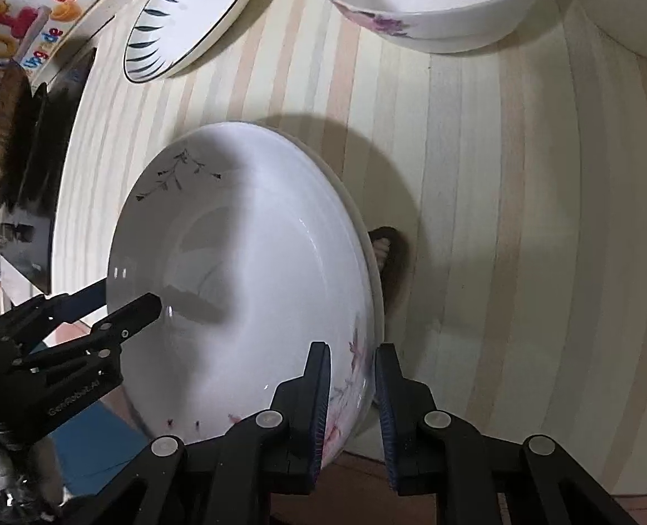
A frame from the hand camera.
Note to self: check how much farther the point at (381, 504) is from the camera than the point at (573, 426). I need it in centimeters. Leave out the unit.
4.3

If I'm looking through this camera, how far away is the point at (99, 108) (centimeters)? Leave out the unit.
33.6

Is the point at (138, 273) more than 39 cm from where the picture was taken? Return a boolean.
false

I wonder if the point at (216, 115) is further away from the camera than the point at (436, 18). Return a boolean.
true

